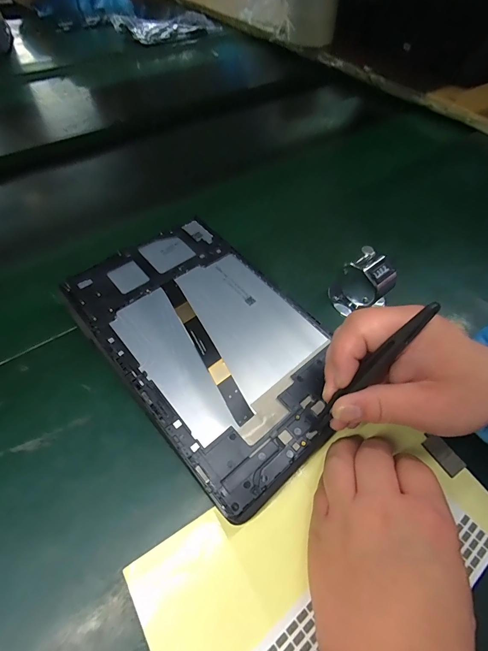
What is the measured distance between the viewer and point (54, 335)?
0.29 metres

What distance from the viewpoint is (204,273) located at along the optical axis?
1.011ft

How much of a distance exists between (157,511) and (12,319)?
221 millimetres

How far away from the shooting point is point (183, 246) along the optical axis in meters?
0.33

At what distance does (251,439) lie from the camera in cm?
22.6

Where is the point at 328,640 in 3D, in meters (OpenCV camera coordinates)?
(0.042, 0.156, 0.165)

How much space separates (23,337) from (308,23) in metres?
0.76

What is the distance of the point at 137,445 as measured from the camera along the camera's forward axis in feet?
0.80

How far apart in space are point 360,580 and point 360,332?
0.13 m

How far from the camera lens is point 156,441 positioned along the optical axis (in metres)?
0.25

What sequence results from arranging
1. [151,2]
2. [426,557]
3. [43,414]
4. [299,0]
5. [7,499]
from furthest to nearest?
[151,2] > [299,0] > [43,414] > [7,499] > [426,557]

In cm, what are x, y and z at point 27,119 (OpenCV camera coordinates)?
(-47.6, -45.2, 72.7)

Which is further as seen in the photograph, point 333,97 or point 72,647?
point 333,97

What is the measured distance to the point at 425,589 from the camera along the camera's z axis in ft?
0.51

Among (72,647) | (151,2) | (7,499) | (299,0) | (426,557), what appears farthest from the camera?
(151,2)

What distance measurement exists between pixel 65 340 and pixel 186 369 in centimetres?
11.9

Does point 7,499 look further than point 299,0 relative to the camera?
No

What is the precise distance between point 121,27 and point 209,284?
776 mm

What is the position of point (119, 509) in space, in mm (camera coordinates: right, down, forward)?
(-84, 123, 222)

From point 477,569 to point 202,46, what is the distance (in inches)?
37.95

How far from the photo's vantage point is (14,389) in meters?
0.26

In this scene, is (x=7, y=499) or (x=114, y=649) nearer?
(x=114, y=649)

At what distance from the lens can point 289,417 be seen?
234mm
